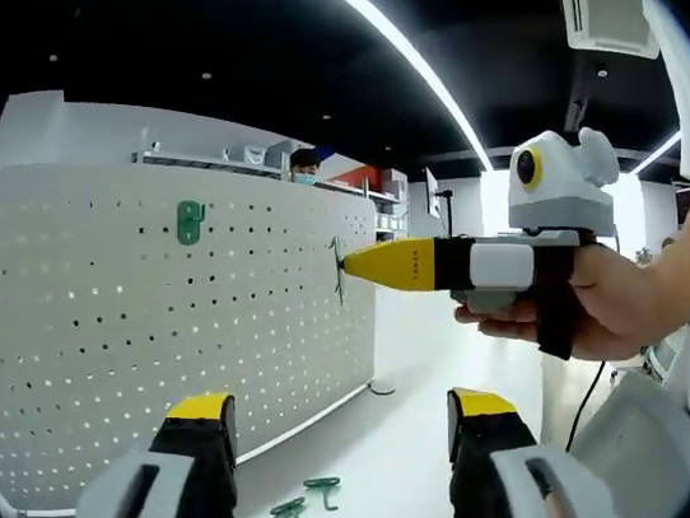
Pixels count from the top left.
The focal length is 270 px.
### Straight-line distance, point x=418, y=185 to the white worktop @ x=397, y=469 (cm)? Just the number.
541

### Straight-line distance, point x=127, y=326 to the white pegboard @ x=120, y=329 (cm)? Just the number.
1

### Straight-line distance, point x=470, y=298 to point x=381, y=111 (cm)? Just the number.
363

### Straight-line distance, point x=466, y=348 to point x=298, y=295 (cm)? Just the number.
55

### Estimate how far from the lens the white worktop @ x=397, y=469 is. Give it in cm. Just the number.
27

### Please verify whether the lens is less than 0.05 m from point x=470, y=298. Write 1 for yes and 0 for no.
0

